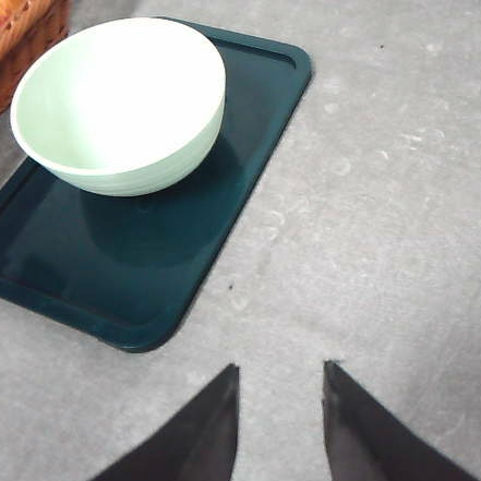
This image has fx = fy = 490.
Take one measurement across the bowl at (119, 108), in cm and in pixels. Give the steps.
True span: about 13.2 cm
Edges: (12, 100), (223, 112)
Span in pixels = sqrt((223 - 12)^2 + (112 - 100)^2) = 211 px
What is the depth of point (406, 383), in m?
0.27
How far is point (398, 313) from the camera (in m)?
0.29
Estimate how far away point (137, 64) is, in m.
0.35
